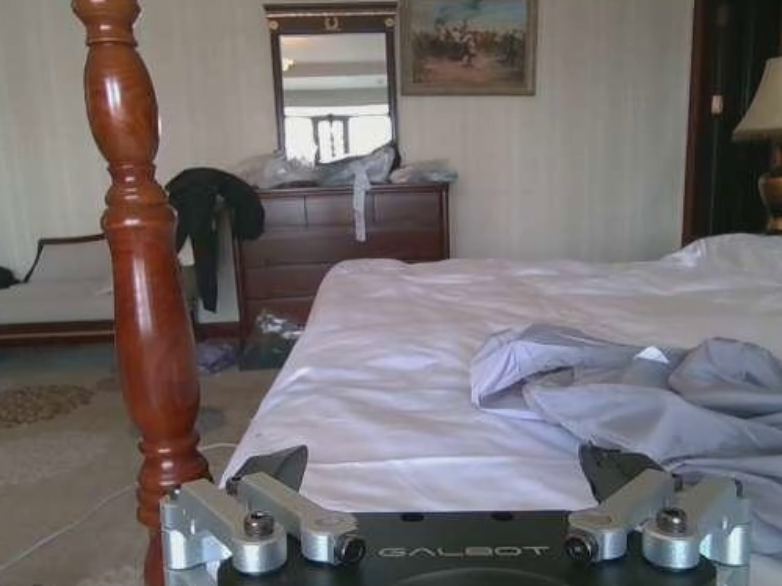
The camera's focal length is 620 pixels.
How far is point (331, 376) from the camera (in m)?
0.773
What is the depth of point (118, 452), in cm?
214.2
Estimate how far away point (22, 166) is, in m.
3.595
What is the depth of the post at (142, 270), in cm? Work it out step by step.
Actual size ≈ 7.5 cm
Edge pixels: (113, 274), (176, 266)
Size in pixels = sqrt((176 - 113)^2 + (274 - 266)^2) = 64 px
Distance from the camera = focal length * actual size / size in pixels = 620 * 7.5 / 64 = 72.7 cm
